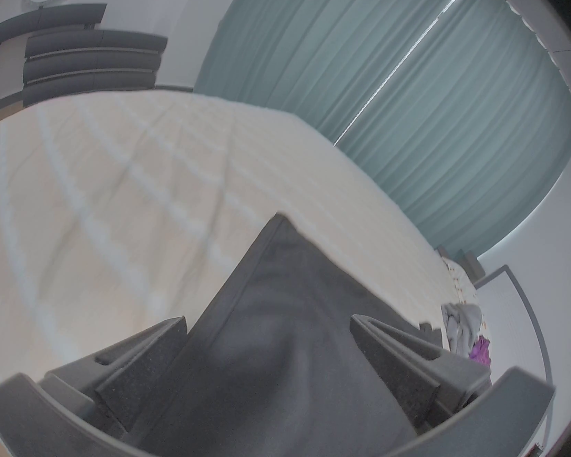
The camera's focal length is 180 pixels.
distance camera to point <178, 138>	24.1cm.
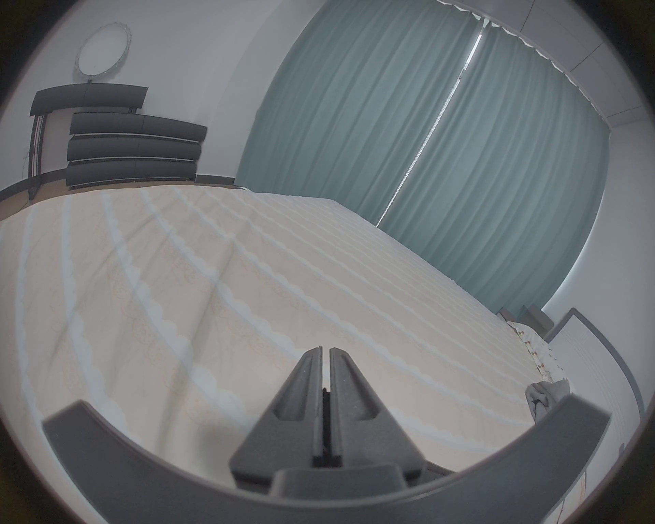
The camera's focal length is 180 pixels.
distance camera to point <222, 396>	9.7cm.
